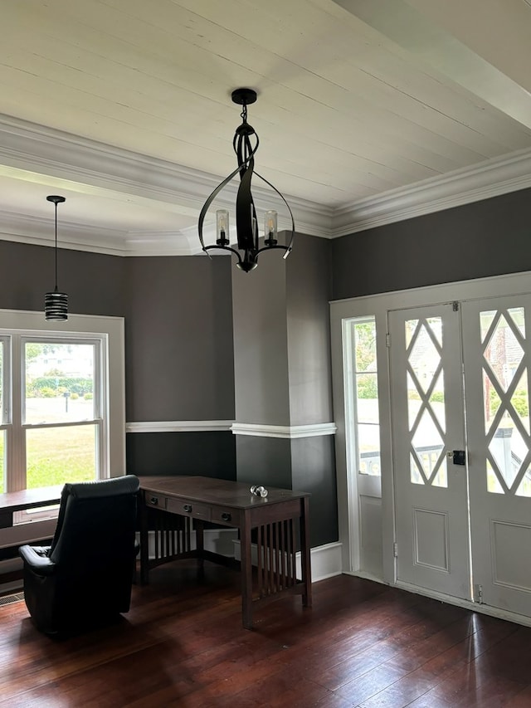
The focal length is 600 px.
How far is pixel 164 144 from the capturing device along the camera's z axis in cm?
334

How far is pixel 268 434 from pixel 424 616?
165 centimetres

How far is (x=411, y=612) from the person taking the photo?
3.82 metres

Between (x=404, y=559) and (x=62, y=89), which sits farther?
(x=404, y=559)

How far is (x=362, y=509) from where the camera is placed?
4.62 m

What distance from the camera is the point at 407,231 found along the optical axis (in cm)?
433

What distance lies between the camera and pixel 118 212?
4.60 metres

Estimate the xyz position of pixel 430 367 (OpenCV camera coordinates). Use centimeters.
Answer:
(114, 9, 413)

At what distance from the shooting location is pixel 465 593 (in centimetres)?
390

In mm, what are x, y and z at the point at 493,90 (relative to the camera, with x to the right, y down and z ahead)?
(810, -939, 2117)

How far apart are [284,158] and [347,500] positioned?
2.60 m

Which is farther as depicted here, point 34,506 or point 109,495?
point 34,506

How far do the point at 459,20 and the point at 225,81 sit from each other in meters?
1.16

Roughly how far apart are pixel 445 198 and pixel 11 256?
3272mm

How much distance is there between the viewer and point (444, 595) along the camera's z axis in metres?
4.01

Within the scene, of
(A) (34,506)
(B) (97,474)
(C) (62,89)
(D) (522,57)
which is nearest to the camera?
(D) (522,57)

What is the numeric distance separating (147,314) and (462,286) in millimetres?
2701

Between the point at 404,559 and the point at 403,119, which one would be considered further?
the point at 404,559

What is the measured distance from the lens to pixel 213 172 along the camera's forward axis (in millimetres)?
3789

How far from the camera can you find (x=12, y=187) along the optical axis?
3.94 meters

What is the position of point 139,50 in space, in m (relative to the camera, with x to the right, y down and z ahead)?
(-0.50, -1.22, 2.39)

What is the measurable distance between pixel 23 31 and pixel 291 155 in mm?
1675

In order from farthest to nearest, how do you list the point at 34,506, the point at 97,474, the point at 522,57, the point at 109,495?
the point at 97,474, the point at 34,506, the point at 109,495, the point at 522,57
